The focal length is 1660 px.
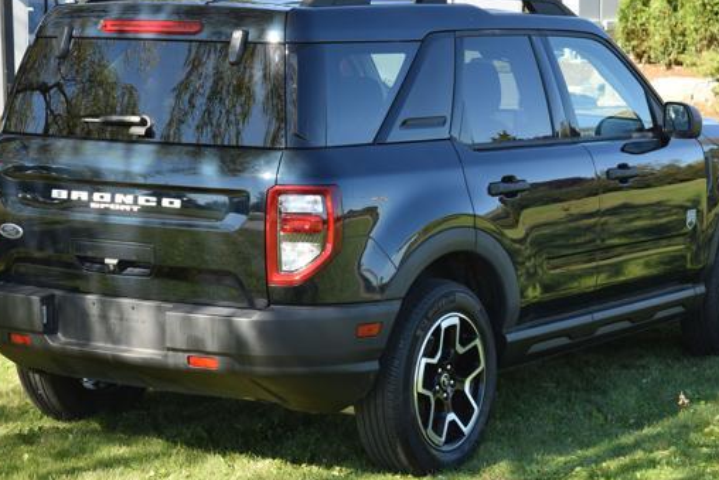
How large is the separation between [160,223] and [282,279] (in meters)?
0.51

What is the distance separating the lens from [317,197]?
573 centimetres

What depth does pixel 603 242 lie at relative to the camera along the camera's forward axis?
726 cm

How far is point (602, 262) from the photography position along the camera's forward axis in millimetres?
7273

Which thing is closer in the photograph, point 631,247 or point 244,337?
point 244,337

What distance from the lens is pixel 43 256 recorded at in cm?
625

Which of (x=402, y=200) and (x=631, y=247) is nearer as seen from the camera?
(x=402, y=200)

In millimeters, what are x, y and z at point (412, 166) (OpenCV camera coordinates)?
(197, -273, 6171)

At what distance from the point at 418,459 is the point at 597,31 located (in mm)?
2383

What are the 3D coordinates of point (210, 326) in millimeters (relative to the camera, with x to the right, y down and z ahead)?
(-520, 301, 5809)

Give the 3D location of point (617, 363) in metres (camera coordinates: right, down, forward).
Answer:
(1.29, 0.61, 8.29)

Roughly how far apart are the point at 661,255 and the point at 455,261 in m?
1.50

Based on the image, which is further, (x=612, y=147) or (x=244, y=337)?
(x=612, y=147)

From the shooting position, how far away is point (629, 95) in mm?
7760

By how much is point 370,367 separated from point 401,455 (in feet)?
1.40

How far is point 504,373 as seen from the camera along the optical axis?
26.4 feet

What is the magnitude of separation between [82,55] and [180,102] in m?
0.54

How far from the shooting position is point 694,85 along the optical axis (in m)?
21.3

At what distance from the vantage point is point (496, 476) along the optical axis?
248 inches

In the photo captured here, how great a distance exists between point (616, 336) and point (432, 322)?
161 cm

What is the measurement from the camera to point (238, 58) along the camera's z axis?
19.5 ft
